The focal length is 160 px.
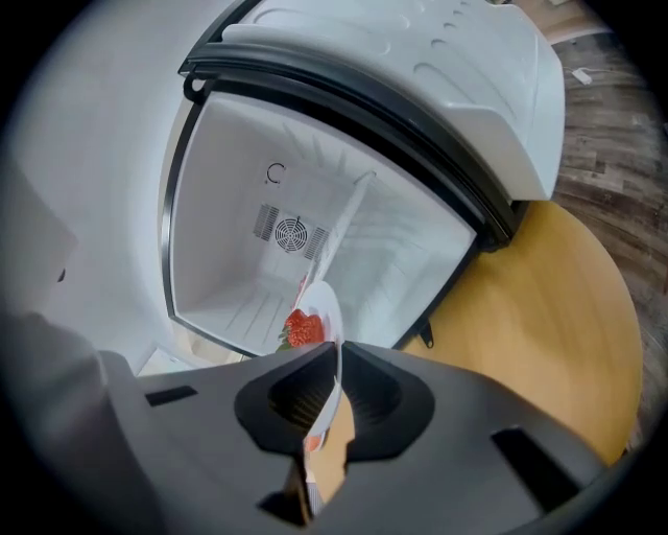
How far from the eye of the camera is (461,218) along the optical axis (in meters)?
0.18

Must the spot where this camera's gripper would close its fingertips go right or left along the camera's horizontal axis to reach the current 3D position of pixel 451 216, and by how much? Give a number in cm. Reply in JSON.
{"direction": "right", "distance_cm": 15.3}

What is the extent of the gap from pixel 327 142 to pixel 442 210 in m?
0.16

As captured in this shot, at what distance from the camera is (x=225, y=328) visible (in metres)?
0.26

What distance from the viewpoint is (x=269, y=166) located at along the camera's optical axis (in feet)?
1.02

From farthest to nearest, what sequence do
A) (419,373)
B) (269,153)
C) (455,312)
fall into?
(269,153) → (455,312) → (419,373)

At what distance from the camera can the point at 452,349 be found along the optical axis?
20.1 cm

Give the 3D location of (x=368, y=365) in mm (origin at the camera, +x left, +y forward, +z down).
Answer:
(-16, 76, 54)

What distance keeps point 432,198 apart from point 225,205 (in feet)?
1.12

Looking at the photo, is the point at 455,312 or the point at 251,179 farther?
the point at 251,179

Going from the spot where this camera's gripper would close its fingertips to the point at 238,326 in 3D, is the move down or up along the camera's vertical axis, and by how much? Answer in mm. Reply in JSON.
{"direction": "down", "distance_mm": 74}

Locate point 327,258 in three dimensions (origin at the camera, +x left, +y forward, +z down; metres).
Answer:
(0.018, 0.236, -0.009)

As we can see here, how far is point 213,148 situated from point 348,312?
1.570 ft

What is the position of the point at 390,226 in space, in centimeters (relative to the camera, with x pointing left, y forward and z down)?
(-13.0, 37.8, -9.6)

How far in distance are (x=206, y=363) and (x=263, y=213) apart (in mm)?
1996

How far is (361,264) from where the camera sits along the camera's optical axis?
1.378 ft

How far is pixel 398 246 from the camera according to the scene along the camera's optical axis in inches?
14.85

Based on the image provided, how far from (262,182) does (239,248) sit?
0.594 ft

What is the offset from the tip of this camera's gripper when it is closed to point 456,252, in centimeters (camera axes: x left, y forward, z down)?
(-19.0, 10.6, -7.2)

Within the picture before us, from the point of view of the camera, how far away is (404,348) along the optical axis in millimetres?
290

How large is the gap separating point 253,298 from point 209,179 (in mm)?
282

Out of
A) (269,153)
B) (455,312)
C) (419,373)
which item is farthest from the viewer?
(269,153)

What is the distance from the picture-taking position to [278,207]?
35.1cm

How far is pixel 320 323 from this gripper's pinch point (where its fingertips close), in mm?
32

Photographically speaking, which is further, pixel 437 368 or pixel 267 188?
pixel 267 188

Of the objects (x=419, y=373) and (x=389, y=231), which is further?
(x=389, y=231)

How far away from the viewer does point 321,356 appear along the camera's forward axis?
9.0 centimetres
